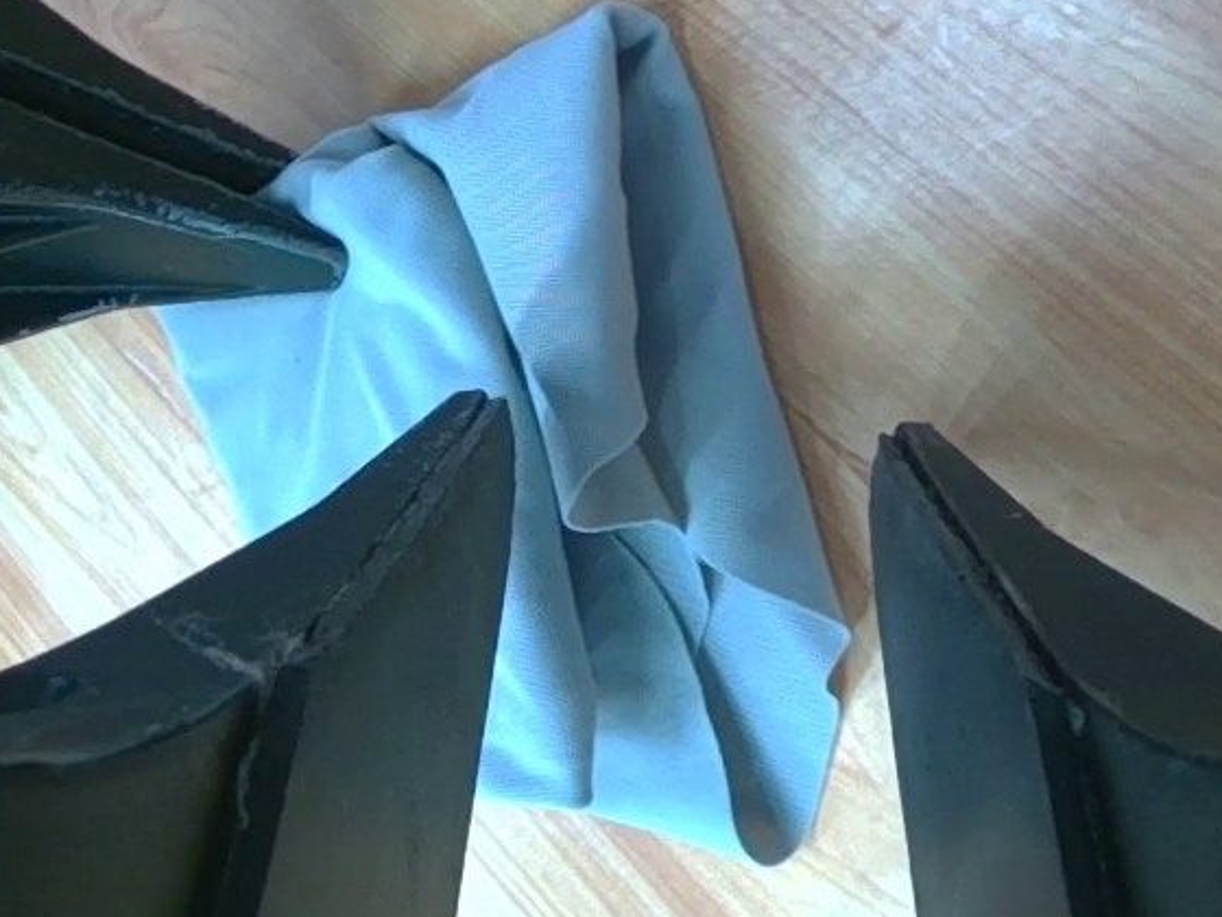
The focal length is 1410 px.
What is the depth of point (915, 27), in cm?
14.5
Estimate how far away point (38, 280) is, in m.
0.169
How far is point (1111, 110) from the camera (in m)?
0.135
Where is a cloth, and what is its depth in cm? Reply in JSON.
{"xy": [518, 206], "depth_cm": 15.1}
